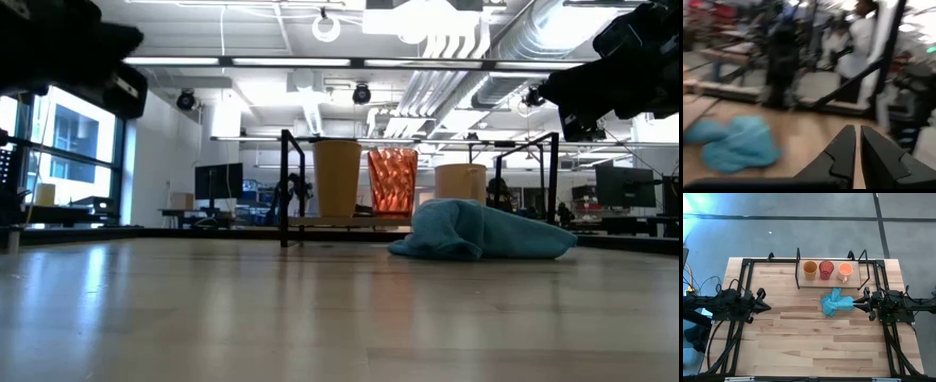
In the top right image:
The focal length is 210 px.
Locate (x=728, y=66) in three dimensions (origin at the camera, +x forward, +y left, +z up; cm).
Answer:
(185.0, 64.4, 22.9)

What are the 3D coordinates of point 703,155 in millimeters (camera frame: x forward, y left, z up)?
(429, 195, -114)

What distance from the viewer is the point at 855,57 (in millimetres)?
2184

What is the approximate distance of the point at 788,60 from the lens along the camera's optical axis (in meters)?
0.597

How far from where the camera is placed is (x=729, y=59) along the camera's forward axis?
1726 mm

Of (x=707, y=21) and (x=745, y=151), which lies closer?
(x=745, y=151)

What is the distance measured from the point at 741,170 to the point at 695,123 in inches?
6.02

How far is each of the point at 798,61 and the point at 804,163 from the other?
0.898ft

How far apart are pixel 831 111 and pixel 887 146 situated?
737mm

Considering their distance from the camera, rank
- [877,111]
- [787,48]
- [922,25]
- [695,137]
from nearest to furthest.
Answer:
[695,137]
[787,48]
[877,111]
[922,25]

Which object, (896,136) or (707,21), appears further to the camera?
(707,21)

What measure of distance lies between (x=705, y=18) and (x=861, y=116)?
5.630 metres

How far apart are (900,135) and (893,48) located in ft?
1.195

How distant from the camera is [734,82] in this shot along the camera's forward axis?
7.145ft

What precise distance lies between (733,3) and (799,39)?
537.8cm

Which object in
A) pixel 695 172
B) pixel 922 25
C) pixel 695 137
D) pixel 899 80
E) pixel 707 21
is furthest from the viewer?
pixel 707 21

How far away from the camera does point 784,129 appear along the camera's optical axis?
61.8 centimetres

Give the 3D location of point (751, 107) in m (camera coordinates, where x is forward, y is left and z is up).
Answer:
(0.743, 0.189, -0.044)

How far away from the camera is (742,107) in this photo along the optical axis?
729mm

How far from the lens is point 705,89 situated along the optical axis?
0.784 meters

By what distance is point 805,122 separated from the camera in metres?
0.699

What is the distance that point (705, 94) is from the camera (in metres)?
0.761

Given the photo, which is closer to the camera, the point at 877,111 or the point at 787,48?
the point at 787,48
